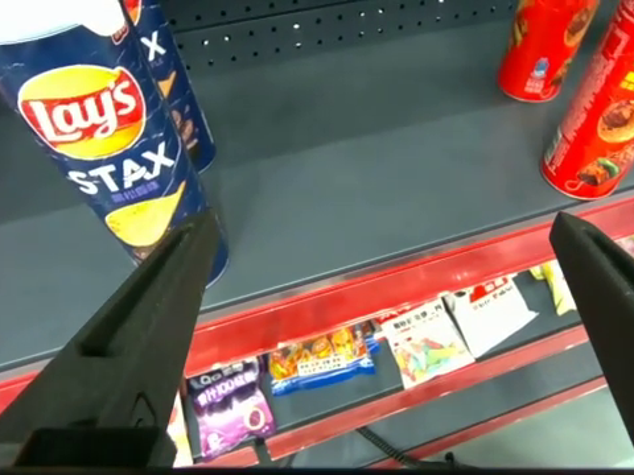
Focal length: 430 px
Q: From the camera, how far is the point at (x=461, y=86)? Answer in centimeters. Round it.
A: 46
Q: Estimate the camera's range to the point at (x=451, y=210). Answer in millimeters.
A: 360
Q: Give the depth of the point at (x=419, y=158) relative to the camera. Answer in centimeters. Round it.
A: 40
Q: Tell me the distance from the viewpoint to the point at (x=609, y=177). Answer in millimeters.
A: 336
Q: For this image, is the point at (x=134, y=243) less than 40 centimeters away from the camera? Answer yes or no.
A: yes
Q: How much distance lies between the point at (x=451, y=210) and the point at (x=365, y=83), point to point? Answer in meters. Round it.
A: 0.19
